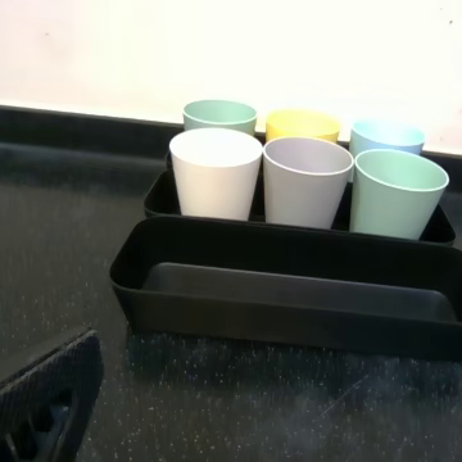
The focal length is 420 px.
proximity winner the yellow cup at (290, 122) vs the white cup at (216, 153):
white cup
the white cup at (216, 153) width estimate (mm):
66
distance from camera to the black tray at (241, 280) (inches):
13.4
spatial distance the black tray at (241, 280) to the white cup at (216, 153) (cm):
11.4
